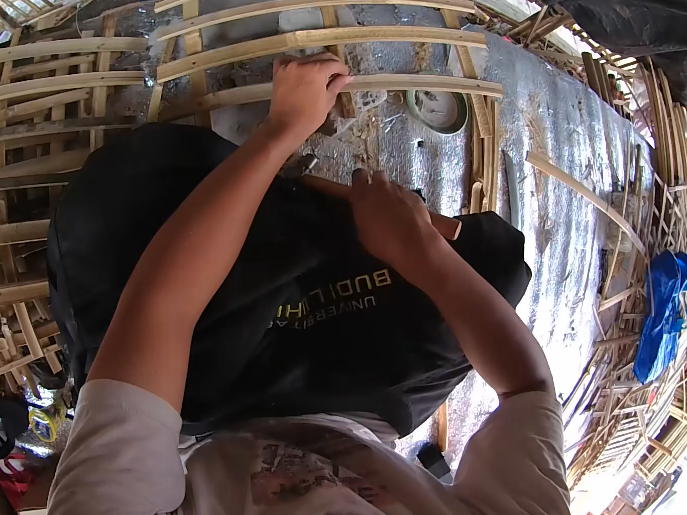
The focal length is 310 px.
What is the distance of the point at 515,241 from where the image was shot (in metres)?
0.43

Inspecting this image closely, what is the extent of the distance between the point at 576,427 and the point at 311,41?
1.57 m

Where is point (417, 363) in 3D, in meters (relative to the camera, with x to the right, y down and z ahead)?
(0.100, 0.140, 0.384)

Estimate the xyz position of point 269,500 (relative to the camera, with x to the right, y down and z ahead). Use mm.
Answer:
(-53, 188, 178)

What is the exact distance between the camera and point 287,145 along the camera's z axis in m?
0.33

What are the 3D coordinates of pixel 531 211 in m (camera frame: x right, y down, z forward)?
(0.457, -0.111, 0.644)

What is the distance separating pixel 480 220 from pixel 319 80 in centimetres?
30.5

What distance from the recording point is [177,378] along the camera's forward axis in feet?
0.70

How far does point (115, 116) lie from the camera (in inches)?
14.36

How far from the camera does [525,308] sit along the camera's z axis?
686 millimetres

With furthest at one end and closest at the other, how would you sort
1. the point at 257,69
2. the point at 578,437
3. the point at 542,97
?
1. the point at 578,437
2. the point at 542,97
3. the point at 257,69

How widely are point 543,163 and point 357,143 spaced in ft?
1.22

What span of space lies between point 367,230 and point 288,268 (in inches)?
4.25

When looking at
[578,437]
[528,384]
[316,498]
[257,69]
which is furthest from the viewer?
[578,437]

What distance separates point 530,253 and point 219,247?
0.70 m

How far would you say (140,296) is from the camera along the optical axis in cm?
20.4

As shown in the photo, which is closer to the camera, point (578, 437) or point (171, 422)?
point (171, 422)

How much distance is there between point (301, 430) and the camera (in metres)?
0.31

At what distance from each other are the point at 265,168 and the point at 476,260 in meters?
0.32

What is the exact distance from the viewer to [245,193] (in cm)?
28.9

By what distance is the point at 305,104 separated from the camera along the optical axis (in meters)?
0.32

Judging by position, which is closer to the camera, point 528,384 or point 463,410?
point 528,384

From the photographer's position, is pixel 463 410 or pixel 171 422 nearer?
pixel 171 422
